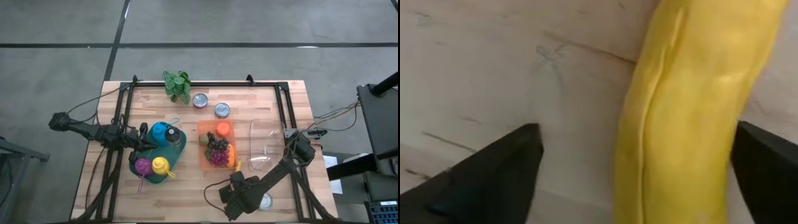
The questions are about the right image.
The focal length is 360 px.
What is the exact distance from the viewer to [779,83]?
0.360ft

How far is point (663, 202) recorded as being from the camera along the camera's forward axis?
0.090 meters

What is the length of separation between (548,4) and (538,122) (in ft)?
0.120

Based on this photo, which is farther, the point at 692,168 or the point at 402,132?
the point at 402,132

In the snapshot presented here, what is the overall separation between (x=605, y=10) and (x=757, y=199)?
0.067 metres

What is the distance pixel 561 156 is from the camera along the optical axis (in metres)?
0.117

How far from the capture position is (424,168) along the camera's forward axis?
0.385ft

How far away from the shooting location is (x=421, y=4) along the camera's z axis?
0.353 feet

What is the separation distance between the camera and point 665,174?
3.46 inches

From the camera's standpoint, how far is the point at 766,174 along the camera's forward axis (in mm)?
87

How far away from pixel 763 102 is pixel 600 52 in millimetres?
52

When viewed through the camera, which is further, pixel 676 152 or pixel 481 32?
pixel 481 32

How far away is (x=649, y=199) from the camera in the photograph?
0.297 feet

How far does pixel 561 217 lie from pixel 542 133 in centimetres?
2.8

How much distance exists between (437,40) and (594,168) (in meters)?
0.063

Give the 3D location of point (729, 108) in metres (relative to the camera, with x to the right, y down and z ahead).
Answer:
(0.031, -0.001, 0.086)

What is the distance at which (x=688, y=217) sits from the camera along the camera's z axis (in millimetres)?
90

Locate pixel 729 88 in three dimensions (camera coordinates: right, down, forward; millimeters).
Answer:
(31, -6, 85)

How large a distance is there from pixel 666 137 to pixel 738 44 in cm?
2.8

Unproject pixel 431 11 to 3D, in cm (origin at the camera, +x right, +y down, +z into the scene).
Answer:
(-5.1, -3.0, 10.8)

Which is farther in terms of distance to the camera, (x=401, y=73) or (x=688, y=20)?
(x=401, y=73)
